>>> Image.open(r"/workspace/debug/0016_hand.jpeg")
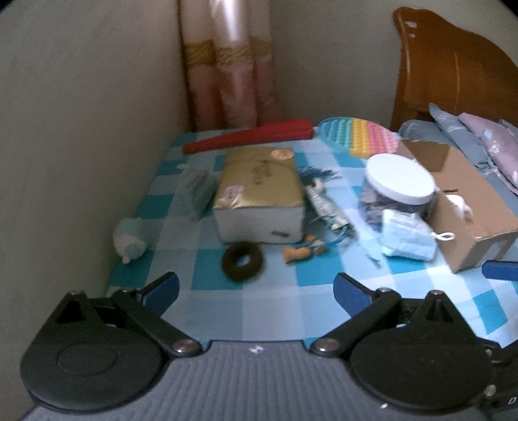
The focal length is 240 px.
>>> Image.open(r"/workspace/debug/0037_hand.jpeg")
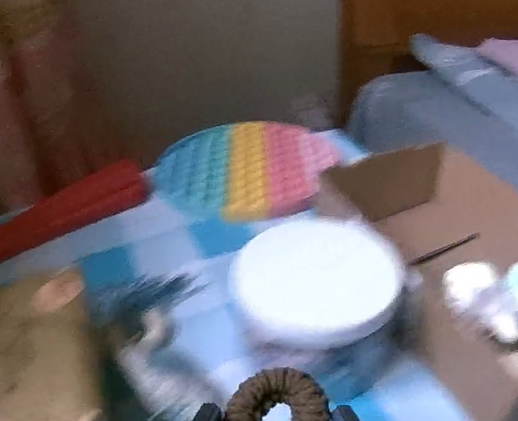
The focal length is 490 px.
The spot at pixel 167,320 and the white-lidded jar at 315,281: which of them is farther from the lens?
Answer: The spot at pixel 167,320
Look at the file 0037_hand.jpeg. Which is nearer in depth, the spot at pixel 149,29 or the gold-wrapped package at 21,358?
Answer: The gold-wrapped package at 21,358
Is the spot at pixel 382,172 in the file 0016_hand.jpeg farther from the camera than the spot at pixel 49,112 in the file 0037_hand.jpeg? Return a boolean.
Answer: False
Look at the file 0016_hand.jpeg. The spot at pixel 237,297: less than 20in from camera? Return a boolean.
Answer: True
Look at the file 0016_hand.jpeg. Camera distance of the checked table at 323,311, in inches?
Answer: 8.3in
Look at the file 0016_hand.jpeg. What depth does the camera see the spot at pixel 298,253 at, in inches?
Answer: 9.9in
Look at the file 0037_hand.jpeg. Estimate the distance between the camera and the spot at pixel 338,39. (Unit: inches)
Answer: 48.4in
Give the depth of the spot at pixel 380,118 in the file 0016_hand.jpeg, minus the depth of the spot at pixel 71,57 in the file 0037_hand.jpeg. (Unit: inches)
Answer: 9.4in
